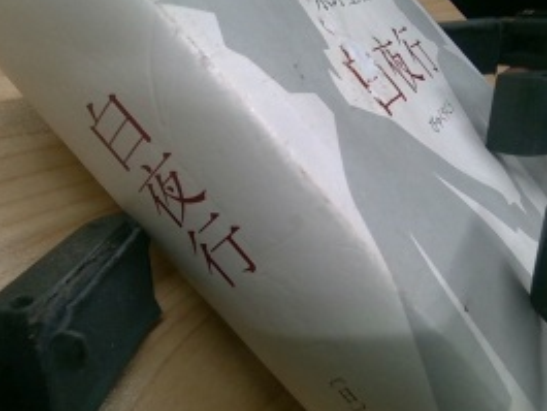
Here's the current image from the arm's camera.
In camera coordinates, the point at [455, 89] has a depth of 12.7 cm.
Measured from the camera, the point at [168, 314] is 10.6 cm away.
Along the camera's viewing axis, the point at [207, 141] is 6.9 cm out.
